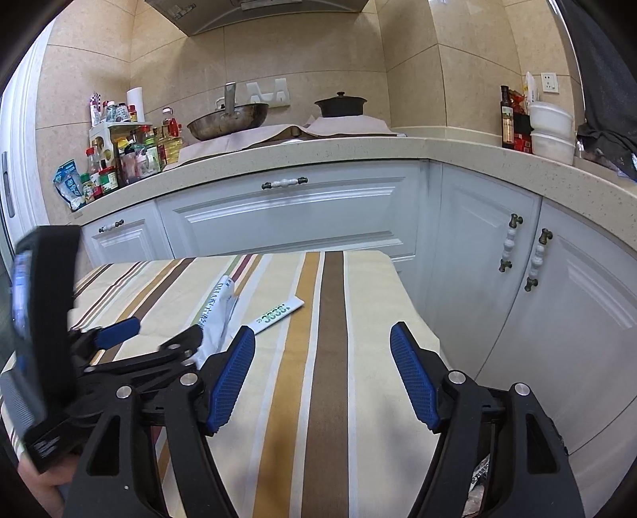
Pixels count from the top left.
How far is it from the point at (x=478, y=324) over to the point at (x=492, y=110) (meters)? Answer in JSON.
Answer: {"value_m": 0.750}
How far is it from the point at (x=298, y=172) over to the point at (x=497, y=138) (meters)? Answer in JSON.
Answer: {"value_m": 0.728}
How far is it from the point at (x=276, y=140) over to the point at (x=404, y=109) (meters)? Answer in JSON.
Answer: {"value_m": 0.647}
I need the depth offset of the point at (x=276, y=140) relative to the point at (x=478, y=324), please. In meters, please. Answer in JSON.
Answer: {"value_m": 0.085}
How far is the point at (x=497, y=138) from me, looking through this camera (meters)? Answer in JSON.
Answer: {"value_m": 0.620}
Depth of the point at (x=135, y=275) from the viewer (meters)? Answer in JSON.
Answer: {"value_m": 0.404}
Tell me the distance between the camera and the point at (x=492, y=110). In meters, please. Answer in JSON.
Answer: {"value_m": 0.583}
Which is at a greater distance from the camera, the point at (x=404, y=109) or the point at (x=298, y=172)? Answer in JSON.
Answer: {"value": "point at (x=404, y=109)"}
